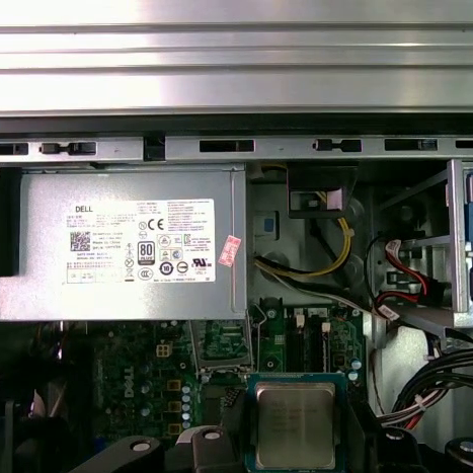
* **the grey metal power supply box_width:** 7.6 cm
